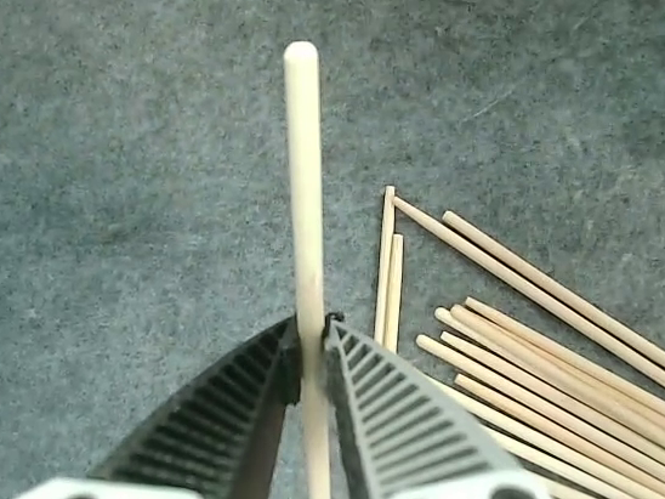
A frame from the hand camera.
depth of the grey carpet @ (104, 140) I'd estimate 276 mm.
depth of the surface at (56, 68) I'd estimate 284 mm.
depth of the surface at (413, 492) I'd estimate 75 mm.
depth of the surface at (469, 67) I'd estimate 258 mm.
